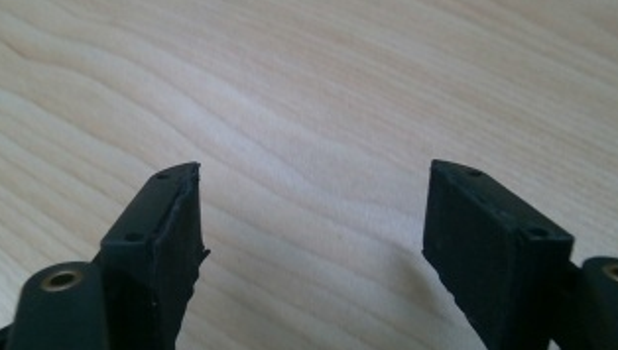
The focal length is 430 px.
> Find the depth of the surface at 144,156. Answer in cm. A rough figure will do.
About 14 cm
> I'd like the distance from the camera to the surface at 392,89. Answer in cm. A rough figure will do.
About 15 cm
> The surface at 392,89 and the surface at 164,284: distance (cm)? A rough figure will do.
About 11 cm
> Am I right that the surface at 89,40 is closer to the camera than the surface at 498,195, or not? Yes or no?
No
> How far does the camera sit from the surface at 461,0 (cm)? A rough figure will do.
About 17 cm
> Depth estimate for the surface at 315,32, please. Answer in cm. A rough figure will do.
About 16 cm
